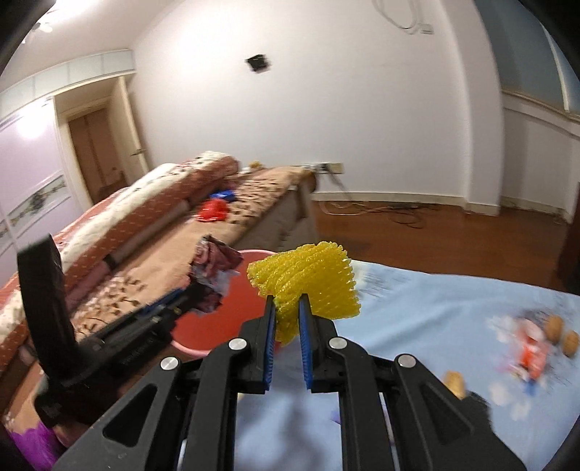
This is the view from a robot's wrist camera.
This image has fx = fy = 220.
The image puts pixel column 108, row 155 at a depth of 236 cm.
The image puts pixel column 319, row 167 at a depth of 166 cm.
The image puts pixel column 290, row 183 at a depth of 85 cm.
